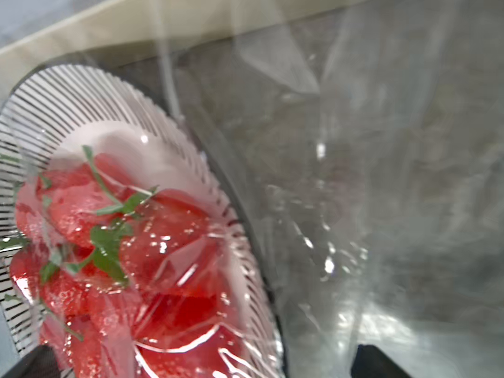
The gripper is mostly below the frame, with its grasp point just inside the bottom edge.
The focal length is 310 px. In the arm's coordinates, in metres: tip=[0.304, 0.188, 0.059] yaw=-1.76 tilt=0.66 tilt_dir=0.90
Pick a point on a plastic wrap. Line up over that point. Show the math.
Plastic wrap: pixel (433, 134)
Going straight down, the gripper lands at: (244, 329)
Gap right in the picture ≈ 0.049 m
Gap up in the picture ≈ 0.064 m
Picture right, in the arm's axes = (cos(yaw), sin(yaw)) = (cos(-1.76), sin(-1.76)) = (-0.188, -0.982)
Picture up, in the arm's axes = (-sin(yaw), cos(yaw)) = (0.982, -0.188)
Move = gap right · picture right + gap up · picture up = 0.049 · (-0.188, -0.982) + 0.064 · (0.982, -0.188) = (0.054, -0.060) m
Goal = tip + move = (0.304, 0.188) + (0.054, -0.060) = (0.358, 0.128) m
Length of the move = √(0.054² + (-0.060)²) = 0.081 m
Lined up to begin with (within 0.02 m)? 0.081 ≥ 0.02, so no
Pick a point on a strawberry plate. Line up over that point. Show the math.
Strawberry plate: pixel (130, 283)
Going straight down, the gripper lands at: (244, 329)
Gap right in the picture ≈ -0.045 m
Gap up in the picture ≈ 0.008 m
Picture right, in the arm's axes = (cos(yaw), sin(yaw)) = (cos(-1.76), sin(-1.76)) = (-0.188, -0.982)
Picture up, in the arm's axes = (-sin(yaw), cos(yaw)) = (0.982, -0.188)
Move = gap right · picture right + gap up · picture up = -0.045 · (-0.188, -0.982) + 0.008 · (0.982, -0.188) = (0.016, 0.043) m
Goal = tip + move = (0.304, 0.188) + (0.016, 0.043) = (0.320, 0.231) m
Length of the move = √(0.016² + 0.043²) = 0.046 m
Lined up to begin with (within 0.02 m)? 0.046 ≥ 0.02, so no
